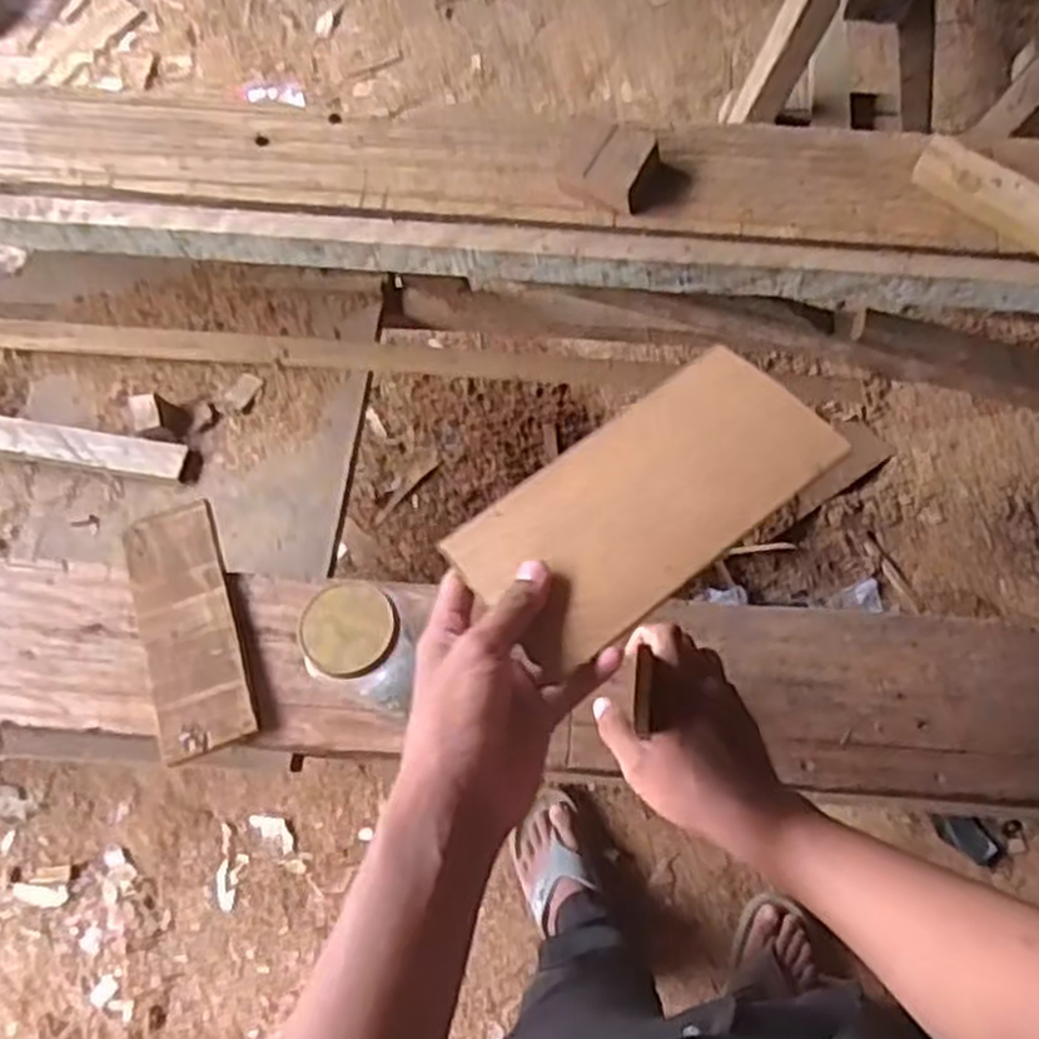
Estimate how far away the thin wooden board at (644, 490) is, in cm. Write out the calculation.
Endpoints: (485, 605), (766, 373)
Physical size: about 20.6 cm
Size in the image = sqrt((766 - 485)^2 + (605 - 373)^2) = 364 px
Focal length: about 930 px
Distance from the camera = focal length * physical size / size in the image = 930 * 20.6 / 364 = 52.6 cm
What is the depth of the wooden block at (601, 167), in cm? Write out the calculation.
Endpoints: (622, 123), (588, 203)
Physical size: about 8.2 cm
Size in the image = sqrt((622 - 588)^2 + (203 - 123)^2) = 87 px
Distance from the camera = focal length * physical size / size in the image = 930 * 8.2 / 87 = 87.7 cm
